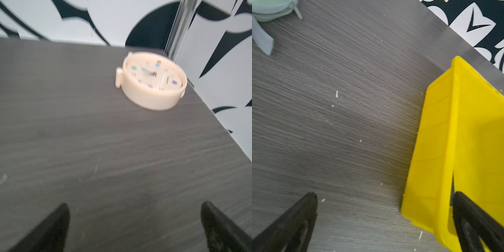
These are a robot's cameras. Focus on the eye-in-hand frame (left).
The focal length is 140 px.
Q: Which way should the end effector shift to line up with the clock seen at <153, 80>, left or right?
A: right
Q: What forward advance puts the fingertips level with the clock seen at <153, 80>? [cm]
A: 20.0
